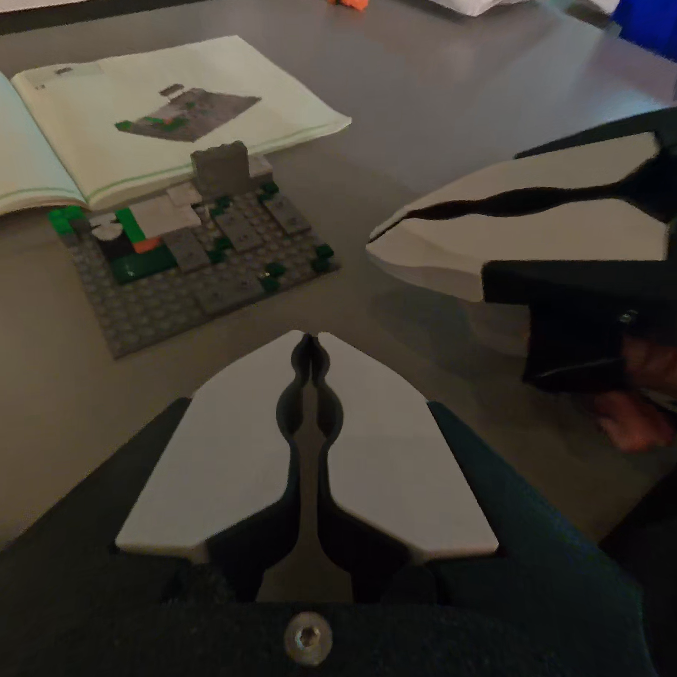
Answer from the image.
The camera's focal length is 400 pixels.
Question: Could you figure out which of pixel (389,281) and pixel (324,613) is farther away?
Options: pixel (389,281) | pixel (324,613)
Answer: pixel (389,281)

Question: So which is further, pixel (331,261) or pixel (206,578)?
Options: pixel (331,261) | pixel (206,578)
Answer: pixel (331,261)

Question: Which of these two is further from the camera: pixel (151,519), pixel (571,288)?
Options: pixel (151,519) | pixel (571,288)
Answer: pixel (571,288)

Question: Please estimate how far pixel (526,280) lies from pixel (571,288).
Options: 1.0 inches | 0.4 inches
Answer: 0.4 inches

Question: Pixel (526,280) — depth?
Options: 20.1 inches | 12.2 inches | 7.4 inches | 4.5 inches
Answer: 4.5 inches

Question: Let me check the distance from pixel (206,578) to pixel (389,281).
Options: 13.7 inches | 7.6 inches
Answer: 7.6 inches

Question: So how far is pixel (331,261) from pixel (324,613)?
Options: 7.8 inches | 27.7 inches | 14.7 inches | 4.1 inches
Answer: 7.8 inches

